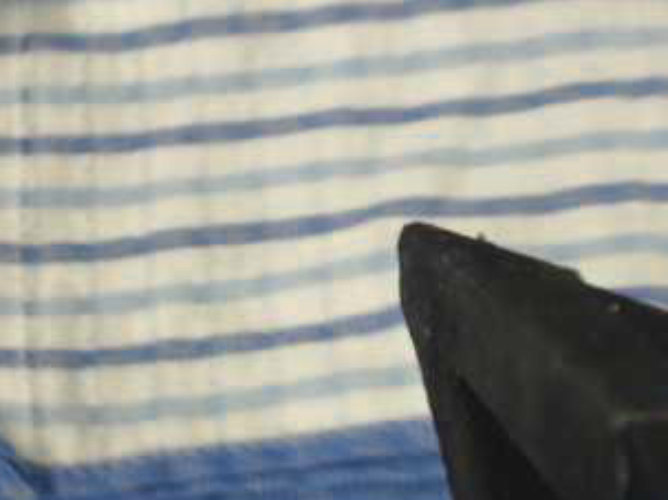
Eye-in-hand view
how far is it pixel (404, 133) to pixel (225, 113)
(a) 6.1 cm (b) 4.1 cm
b
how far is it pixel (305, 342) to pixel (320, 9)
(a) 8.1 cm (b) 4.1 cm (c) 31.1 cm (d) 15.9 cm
a
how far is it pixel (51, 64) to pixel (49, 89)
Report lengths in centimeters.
0.6 cm
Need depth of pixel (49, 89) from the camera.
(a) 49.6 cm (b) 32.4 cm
b
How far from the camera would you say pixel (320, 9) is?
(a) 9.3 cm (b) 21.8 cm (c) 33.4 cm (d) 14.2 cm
c
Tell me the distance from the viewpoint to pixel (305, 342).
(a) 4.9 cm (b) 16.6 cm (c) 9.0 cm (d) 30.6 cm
d
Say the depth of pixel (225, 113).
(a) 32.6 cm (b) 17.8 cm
a
